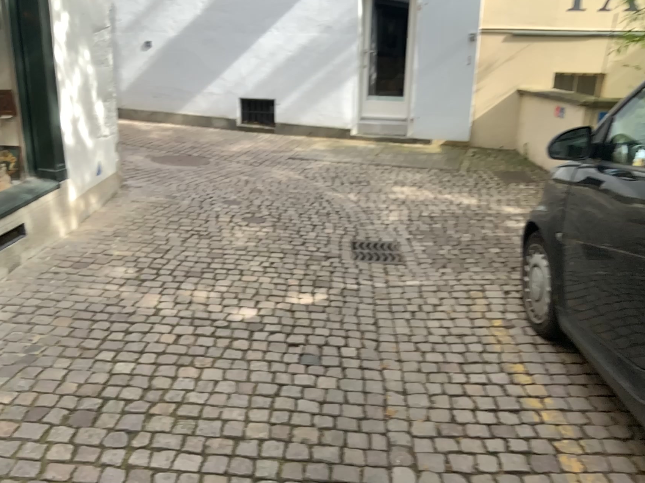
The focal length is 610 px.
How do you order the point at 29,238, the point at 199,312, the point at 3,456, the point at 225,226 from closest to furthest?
the point at 3,456 < the point at 199,312 < the point at 29,238 < the point at 225,226

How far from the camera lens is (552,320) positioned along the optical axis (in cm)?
318

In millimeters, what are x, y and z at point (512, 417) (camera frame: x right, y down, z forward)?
(769, 712, 2476)

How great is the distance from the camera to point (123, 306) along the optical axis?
10.9 feet

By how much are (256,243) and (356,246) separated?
0.75m

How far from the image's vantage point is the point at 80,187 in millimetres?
4804

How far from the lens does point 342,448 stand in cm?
227

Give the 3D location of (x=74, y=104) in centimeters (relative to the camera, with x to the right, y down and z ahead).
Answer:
(-189, -104, 460)

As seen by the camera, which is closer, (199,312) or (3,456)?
(3,456)

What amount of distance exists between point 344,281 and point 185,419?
68.7 inches

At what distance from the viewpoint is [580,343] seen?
2.74 metres

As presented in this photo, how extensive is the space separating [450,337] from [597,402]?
31.4 inches

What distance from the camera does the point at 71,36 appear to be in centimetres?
448

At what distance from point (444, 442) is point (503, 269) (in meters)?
2.11

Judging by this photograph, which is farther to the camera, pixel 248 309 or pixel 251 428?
pixel 248 309

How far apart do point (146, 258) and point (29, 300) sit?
91 centimetres

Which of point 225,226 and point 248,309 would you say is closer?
point 248,309

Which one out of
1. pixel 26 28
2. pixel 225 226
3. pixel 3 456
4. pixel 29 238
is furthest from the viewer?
pixel 225 226

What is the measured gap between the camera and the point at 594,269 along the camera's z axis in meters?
2.48

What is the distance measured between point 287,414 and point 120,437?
2.13 ft

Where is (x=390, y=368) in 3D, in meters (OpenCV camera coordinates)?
(0.32, 0.60, 2.85)

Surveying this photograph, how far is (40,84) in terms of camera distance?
428cm

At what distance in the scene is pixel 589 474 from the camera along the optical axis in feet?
6.99
